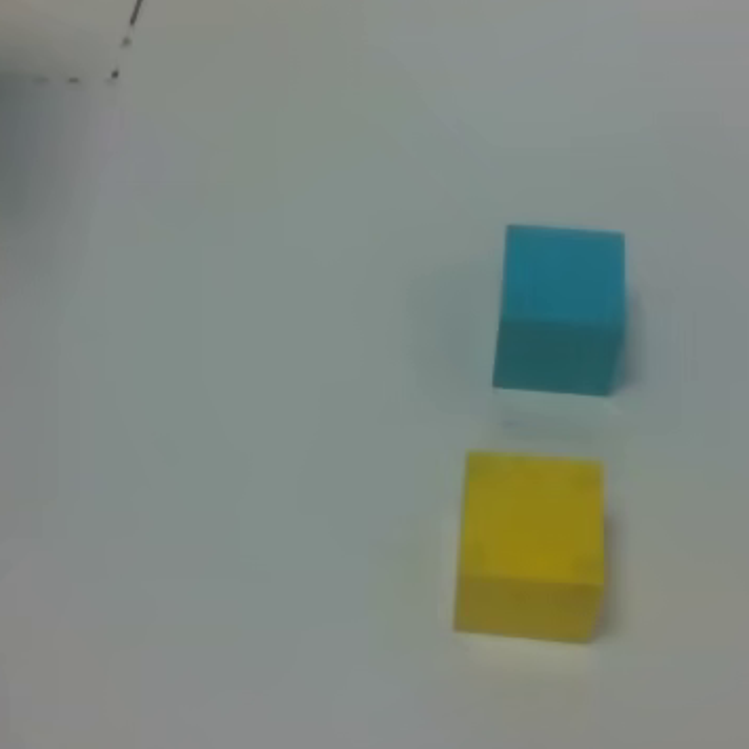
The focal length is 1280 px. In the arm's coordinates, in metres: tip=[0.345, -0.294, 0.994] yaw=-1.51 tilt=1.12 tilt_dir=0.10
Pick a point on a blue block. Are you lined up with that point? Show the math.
Blue block: at (562, 308)
Going straight down, the gripper lands: below the image
Offset right in the image ≈ 0.055 m
Offset up in the image ≈ 0.229 m
Image right, in the arm's axes = (cos(yaw), sin(yaw)) = (cos(-1.51), sin(-1.51)) = (0.061, -0.998)
Image up, in the arm's axes = (-sin(yaw), cos(yaw)) = (0.998, 0.061)
Move = offset right * image right + offset up * image up = 0.055 * (0.061, -0.998) + 0.229 * (0.998, 0.061) = (0.232, -0.041) m
Goal = tip + move = (0.345, -0.294) + (0.232, -0.041) = (0.577, -0.335) m
Length of the move = sqrt(0.232^2 + (-0.041)^2) = 0.236 m
Lined up (within 0.02 m)? 0.236 >= 0.02, so no
